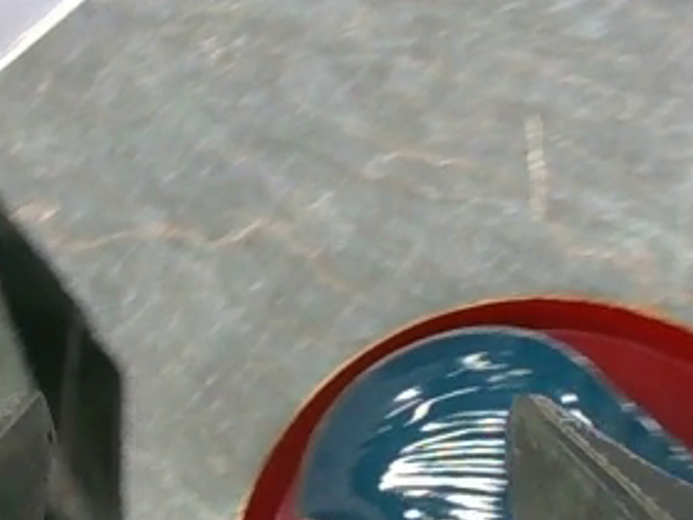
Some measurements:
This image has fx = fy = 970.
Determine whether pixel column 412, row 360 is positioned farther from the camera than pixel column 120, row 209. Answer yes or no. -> no
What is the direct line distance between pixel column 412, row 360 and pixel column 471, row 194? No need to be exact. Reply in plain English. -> Around 124 mm.
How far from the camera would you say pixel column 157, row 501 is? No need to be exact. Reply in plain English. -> The depth is 543 mm.
